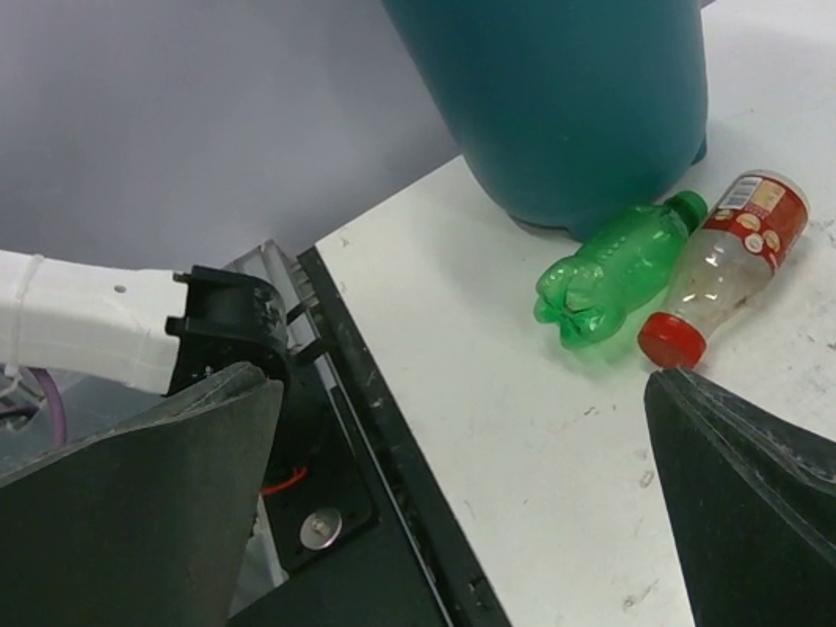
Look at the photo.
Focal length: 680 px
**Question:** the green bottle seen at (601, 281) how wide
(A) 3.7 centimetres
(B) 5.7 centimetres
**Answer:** B

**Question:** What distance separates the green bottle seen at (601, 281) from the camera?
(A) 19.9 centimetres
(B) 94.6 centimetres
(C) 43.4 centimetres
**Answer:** C

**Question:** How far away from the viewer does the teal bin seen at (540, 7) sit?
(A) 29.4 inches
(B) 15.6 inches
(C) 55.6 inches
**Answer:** B

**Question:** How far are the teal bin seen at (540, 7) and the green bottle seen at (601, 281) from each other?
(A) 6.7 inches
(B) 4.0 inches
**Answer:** A

